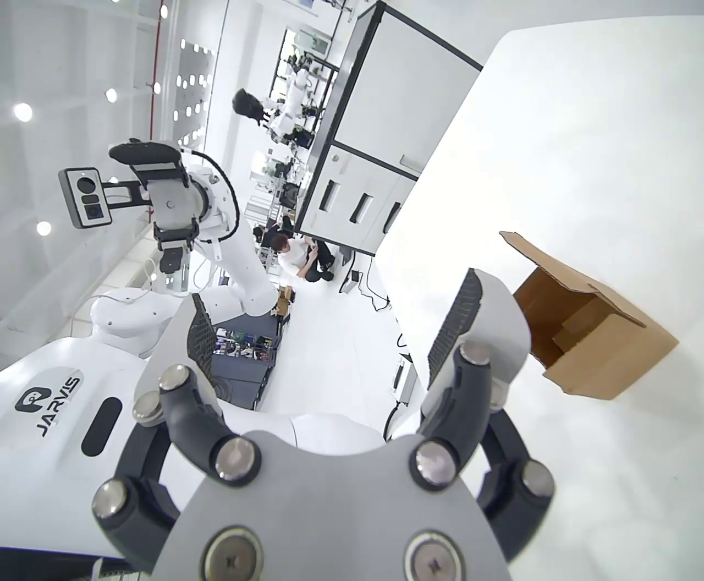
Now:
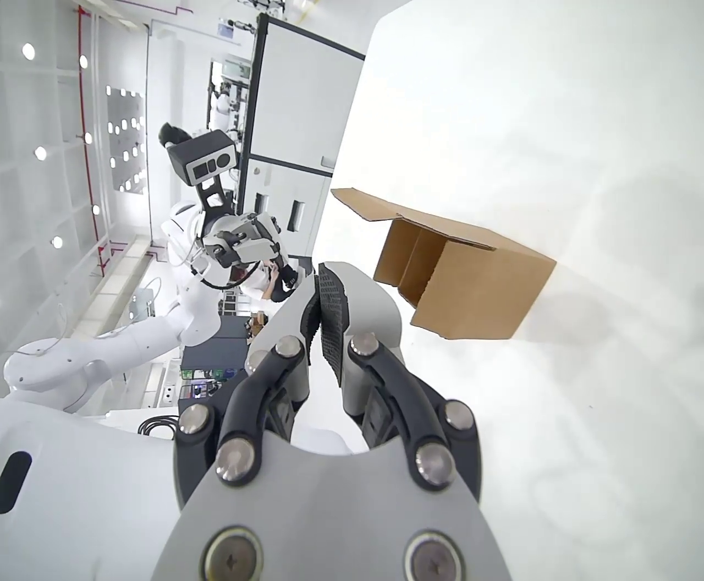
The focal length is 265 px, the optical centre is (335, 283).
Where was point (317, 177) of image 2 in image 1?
[393, 175]
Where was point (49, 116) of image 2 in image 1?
[124, 60]
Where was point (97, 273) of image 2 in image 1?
[144, 218]
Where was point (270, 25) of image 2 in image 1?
[385, 14]
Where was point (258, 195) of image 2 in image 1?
[331, 181]
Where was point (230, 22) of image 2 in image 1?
out of view
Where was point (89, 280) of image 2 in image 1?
[136, 223]
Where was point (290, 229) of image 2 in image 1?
[352, 220]
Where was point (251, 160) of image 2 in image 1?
[332, 147]
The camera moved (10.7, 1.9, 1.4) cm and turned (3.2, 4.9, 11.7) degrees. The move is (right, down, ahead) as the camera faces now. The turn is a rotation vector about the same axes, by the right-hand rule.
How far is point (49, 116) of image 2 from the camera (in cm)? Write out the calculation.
Same point in image 1: (124, 60)
Lens distortion: too large to triangulate
Depth: about 395.9 cm
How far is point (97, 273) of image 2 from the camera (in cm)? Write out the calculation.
Same point in image 1: (144, 218)
Lens distortion: small
Without the rotation = (144, 218) rotated by (-3.2, -4.9, -11.7) degrees = (101, 274)
Disparity in x = 101 - 97 = 4 px, too small to triangulate
Depth: about 566.7 cm
